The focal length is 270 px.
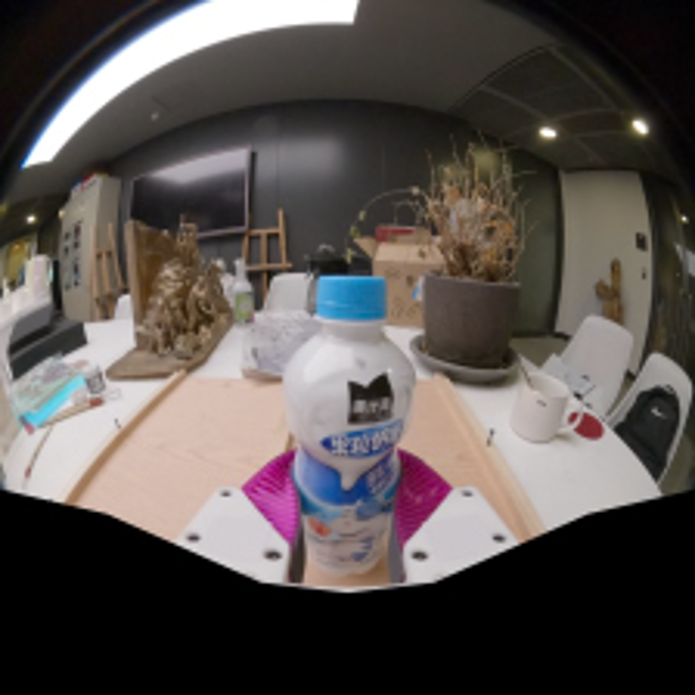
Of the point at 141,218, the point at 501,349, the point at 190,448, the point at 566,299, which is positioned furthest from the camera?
the point at 566,299

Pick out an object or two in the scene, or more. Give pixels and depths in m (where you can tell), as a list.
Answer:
- light blue cap (352, 299): 0.090 m
- potted plant (473, 265): 0.505 m
- worktop (187, 435): 0.340 m
- brown dried arrangement (181, 311)
- water bottle (349, 435)

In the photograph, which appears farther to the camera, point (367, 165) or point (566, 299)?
point (566, 299)

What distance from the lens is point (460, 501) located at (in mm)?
85

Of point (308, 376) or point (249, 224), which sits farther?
point (249, 224)

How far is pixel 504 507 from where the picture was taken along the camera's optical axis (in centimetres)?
22.3

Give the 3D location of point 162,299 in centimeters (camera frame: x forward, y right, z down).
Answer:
(53.2, -44.8, -11.2)

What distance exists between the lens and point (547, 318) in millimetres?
3175

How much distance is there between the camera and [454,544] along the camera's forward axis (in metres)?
0.06

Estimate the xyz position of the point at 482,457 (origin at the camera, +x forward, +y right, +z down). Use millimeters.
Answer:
(301, 173, 145)

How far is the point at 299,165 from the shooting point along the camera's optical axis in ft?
6.95

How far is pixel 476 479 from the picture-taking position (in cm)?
27.3

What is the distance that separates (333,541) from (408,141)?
303.7 centimetres

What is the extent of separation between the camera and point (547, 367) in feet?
3.59

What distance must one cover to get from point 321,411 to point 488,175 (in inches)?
138.52

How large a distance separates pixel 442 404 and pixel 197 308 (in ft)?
2.24

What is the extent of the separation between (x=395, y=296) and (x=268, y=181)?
2104 millimetres

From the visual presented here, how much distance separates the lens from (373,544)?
0.397 ft
